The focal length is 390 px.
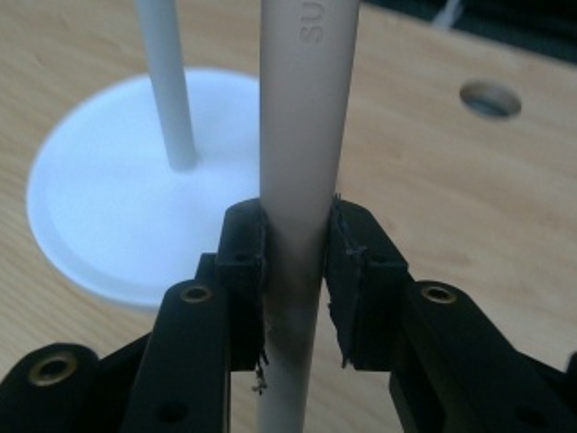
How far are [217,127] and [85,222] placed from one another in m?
0.117

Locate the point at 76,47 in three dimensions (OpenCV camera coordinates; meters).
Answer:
(-0.202, -0.161, 0.355)

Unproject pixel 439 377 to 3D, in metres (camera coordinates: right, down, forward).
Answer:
(0.022, 0.024, 0.059)

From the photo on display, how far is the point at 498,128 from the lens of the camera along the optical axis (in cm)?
32.4

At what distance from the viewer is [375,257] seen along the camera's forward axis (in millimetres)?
77

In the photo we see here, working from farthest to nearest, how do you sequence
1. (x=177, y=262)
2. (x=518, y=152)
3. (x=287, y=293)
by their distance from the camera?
(x=518, y=152)
(x=177, y=262)
(x=287, y=293)

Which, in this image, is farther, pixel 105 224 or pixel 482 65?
pixel 482 65

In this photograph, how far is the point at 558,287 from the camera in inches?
9.81

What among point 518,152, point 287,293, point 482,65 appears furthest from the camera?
point 482,65

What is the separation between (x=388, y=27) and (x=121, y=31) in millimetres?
265

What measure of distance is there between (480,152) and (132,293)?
0.267 meters

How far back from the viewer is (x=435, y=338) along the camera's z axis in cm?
6.2

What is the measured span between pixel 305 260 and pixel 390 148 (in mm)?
231

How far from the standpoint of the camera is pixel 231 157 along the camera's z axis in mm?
277

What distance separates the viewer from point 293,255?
0.307ft

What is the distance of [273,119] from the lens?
79 millimetres

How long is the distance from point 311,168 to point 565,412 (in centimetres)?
5.5

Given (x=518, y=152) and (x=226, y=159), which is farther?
(x=518, y=152)

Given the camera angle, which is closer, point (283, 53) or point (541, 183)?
point (283, 53)

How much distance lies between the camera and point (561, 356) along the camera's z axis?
0.738 feet

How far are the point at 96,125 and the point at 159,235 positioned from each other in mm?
112

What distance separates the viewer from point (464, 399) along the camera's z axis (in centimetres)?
5.2

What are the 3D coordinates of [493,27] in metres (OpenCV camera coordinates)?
(0.714, -0.662, 1.432)
